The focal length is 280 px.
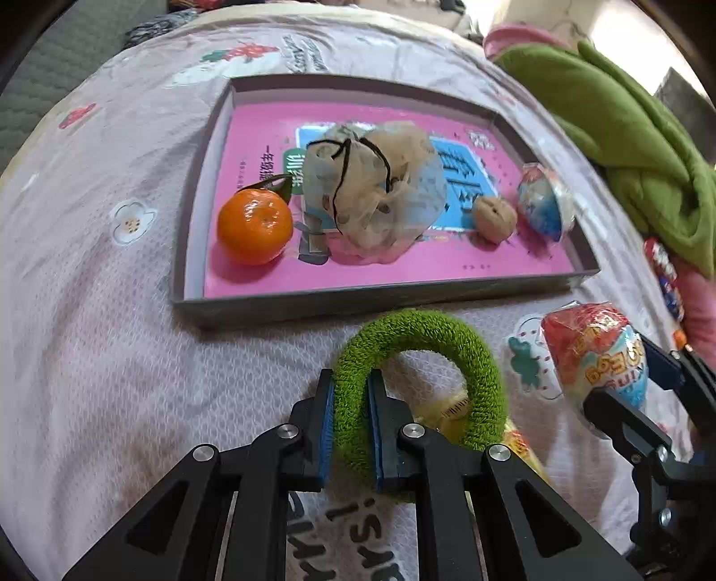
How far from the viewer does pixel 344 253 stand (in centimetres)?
15.3

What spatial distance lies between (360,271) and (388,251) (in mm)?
19

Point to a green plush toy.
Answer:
[627, 134]

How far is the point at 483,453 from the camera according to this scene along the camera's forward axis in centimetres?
6.5

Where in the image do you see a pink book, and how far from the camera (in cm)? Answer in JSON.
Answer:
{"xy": [251, 134], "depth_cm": 17.9}

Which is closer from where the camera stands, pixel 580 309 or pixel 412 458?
pixel 412 458

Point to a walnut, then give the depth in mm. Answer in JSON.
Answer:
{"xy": [495, 219], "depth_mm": 163}

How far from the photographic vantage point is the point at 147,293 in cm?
11.7

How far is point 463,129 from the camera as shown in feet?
0.794

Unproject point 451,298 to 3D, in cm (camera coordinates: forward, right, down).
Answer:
(14.5, 5.4, -0.5)

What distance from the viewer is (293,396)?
0.388 feet

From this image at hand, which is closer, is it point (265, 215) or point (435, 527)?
point (435, 527)

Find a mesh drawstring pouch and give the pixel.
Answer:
(376,188)

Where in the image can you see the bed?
[90, 358]

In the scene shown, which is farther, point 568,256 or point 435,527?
point 568,256

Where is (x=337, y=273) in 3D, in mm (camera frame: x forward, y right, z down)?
(148, -9, -18)

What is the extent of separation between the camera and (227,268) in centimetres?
13.4

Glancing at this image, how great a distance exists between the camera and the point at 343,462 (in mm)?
109

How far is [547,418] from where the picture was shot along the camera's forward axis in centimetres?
12.9

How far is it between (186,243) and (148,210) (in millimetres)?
62

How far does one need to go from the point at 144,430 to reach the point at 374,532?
11.6 cm

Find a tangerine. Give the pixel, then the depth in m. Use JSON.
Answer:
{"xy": [255, 226], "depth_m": 0.117}

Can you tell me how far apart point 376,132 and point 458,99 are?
0.198 metres
